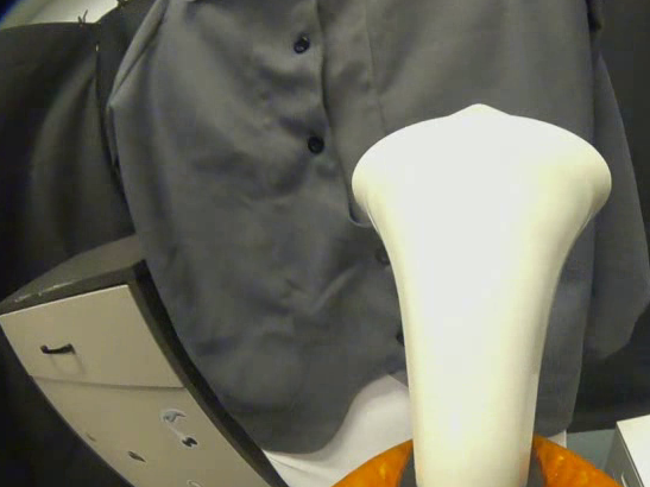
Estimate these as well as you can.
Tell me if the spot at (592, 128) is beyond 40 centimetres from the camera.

No

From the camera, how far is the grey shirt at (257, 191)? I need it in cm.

32.5 centimetres

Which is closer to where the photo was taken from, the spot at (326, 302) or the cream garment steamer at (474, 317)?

The cream garment steamer at (474, 317)

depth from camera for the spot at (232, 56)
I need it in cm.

30.9 centimetres

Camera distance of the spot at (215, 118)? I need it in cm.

32.5 centimetres

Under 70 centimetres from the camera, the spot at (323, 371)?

Yes

